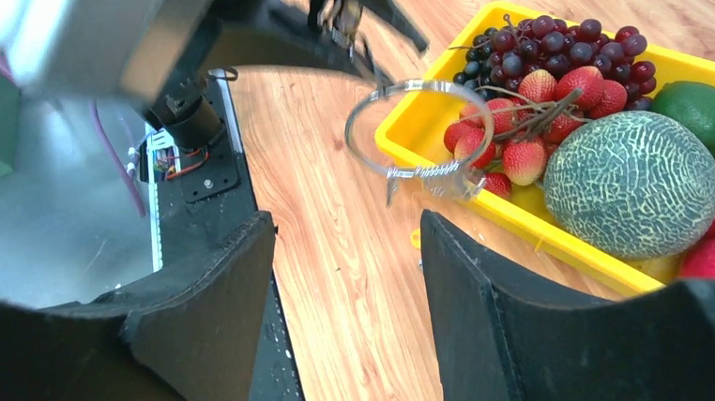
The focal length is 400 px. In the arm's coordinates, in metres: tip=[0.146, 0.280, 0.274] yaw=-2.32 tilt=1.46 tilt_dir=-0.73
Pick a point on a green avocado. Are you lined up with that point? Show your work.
Green avocado: pixel (690, 101)
Going straight down, the gripper lands at: (331, 222)
Gap right in the picture ≈ 0.290 m
Gap up in the picture ≈ 0.189 m
Picture right, in the arm's axes = (cos(yaw), sin(yaw)) = (cos(-2.32), sin(-2.32)) = (-0.681, -0.732)
Picture up, in the arm's axes = (-sin(yaw), cos(yaw)) = (0.732, -0.681)
Move = gap right × picture right + gap up × picture up = 0.290 × (-0.681, -0.732) + 0.189 × (0.732, -0.681) = (-0.059, -0.341) m
Goal = tip + move = (0.146, 0.280) + (-0.059, -0.341) = (0.087, -0.061) m
Length of the move = √((-0.059)² + (-0.341)²) = 0.346 m
Lined up (within 0.02 m)? 0.346 ≥ 0.02, so no
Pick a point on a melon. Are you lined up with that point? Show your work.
Melon: pixel (631, 175)
Going straight down, the gripper lands at: (331, 222)
Gap right in the picture ≈ 0.186 m
Gap up in the picture ≈ 0.088 m
Picture right, in the arm's axes = (cos(yaw), sin(yaw)) = (cos(-2.32), sin(-2.32)) = (-0.681, -0.732)
Picture up, in the arm's axes = (-sin(yaw), cos(yaw)) = (0.732, -0.681)
Move = gap right × picture right + gap up × picture up = 0.186 × (-0.681, -0.732) + 0.088 × (0.732, -0.681) = (-0.062, -0.196) m
Goal = tip + move = (0.146, 0.280) + (-0.062, -0.196) = (0.084, 0.084) m
Length of the move = √((-0.062)² + (-0.196)²) = 0.206 m
Lined up (within 0.02 m)? 0.206 ≥ 0.02, so no
